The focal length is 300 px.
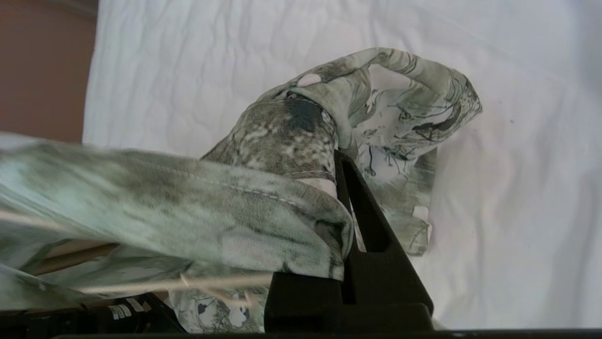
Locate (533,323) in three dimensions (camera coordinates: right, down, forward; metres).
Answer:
(0.179, 0.118, 0.231)

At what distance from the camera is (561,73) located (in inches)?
8.68

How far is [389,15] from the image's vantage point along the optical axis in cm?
29.9

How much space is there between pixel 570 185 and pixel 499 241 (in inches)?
2.51

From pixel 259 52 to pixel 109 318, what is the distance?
597 mm

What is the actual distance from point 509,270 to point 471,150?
10.0 centimetres

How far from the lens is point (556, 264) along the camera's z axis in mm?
221

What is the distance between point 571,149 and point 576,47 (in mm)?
74

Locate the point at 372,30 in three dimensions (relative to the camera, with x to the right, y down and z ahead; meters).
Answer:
(0.073, -0.144, 0.310)

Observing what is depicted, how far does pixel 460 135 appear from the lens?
10.30 inches

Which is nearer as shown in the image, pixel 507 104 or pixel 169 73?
pixel 507 104

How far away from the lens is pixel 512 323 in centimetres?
24.0

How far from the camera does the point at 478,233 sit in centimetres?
25.2

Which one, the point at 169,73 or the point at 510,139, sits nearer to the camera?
the point at 510,139

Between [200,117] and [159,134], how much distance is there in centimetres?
12.9

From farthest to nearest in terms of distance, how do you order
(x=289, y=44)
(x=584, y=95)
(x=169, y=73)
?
(x=169, y=73) > (x=289, y=44) > (x=584, y=95)

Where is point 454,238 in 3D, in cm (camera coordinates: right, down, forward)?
(13.3, 5.9, 26.2)

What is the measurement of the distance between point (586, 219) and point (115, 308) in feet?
2.50

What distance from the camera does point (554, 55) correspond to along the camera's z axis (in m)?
0.22

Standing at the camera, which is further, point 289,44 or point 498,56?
point 289,44

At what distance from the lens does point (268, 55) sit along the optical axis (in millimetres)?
397

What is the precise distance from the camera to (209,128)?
47.5 cm

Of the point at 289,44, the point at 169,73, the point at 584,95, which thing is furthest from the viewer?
the point at 169,73
